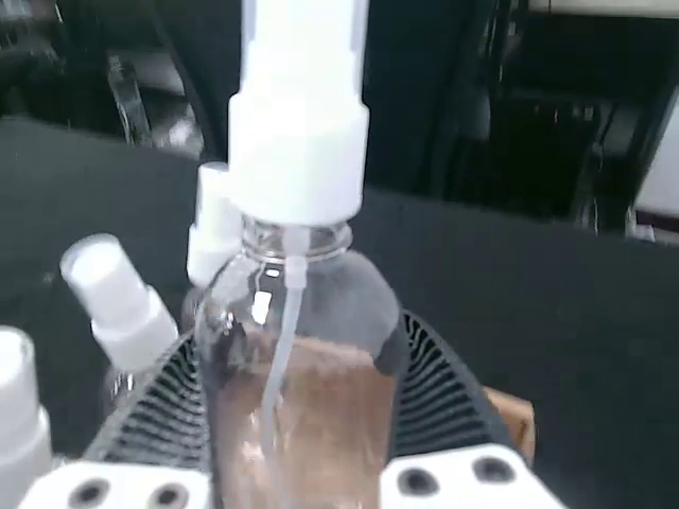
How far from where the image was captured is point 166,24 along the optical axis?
2.059 feet

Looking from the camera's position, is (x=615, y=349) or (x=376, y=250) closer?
(x=615, y=349)

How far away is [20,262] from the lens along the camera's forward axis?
1.259 ft

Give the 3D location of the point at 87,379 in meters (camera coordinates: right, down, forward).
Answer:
(-0.146, 0.077, 0.287)

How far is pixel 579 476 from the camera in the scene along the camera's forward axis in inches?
8.88

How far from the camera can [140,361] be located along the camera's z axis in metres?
0.16

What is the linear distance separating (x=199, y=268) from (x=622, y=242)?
1.055ft

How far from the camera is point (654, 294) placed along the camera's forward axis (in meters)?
0.32

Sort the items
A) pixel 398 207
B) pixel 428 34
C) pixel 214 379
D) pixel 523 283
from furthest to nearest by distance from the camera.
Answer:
pixel 428 34 → pixel 398 207 → pixel 523 283 → pixel 214 379

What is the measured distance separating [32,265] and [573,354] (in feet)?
1.29

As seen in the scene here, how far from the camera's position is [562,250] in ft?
1.18

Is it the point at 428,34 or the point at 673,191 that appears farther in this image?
the point at 673,191

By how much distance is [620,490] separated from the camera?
8.64 inches

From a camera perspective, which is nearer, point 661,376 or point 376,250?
point 661,376

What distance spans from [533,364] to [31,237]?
15.91 inches

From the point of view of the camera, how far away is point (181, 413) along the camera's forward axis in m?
0.09

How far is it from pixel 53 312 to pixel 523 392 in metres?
0.31

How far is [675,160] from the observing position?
1.32 m

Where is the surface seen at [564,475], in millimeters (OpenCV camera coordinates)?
(109, 106, 226)

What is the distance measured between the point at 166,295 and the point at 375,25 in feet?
1.31

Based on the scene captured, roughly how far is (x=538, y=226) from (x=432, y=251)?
0.305 ft

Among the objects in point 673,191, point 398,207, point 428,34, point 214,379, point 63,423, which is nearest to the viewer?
point 214,379

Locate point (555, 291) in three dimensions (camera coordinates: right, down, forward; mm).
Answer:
(150, 28, 325)
